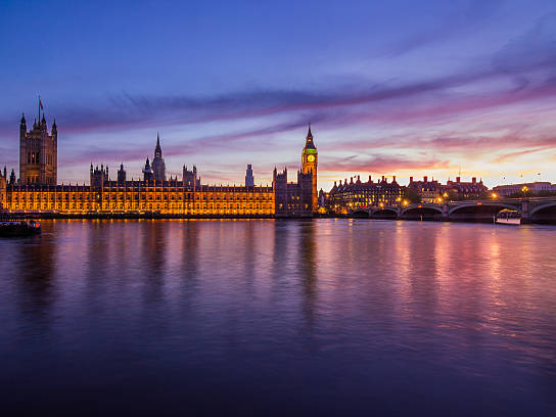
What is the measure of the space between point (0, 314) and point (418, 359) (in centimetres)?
1271

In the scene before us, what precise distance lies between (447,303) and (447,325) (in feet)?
11.3

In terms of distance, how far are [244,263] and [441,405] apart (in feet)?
69.0

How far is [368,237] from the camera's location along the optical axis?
55.5 m

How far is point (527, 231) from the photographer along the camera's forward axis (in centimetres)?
6756

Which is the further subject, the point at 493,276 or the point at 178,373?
the point at 493,276

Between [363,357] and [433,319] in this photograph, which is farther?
[433,319]

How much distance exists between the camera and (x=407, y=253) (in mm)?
34702

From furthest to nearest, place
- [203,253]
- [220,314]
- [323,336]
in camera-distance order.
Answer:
[203,253]
[220,314]
[323,336]

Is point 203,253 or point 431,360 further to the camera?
point 203,253

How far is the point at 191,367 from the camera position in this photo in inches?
354

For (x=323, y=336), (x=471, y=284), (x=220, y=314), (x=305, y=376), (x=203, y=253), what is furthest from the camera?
(x=203, y=253)

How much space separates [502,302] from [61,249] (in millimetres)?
33287

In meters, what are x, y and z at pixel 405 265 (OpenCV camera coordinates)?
(7.92, 3.55, 27.39)

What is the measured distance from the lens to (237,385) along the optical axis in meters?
8.14

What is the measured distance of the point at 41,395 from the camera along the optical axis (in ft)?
25.2

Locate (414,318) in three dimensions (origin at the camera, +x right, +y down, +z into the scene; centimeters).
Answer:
(417, 337, 1346)

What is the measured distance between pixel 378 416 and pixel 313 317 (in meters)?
6.38

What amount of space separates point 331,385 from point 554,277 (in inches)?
765

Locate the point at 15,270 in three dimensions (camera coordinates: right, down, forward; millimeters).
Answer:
(-14800, 3499, 24050)

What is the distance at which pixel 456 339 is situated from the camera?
36.8ft

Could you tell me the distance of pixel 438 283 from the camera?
20.3 metres

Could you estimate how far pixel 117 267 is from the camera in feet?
83.0
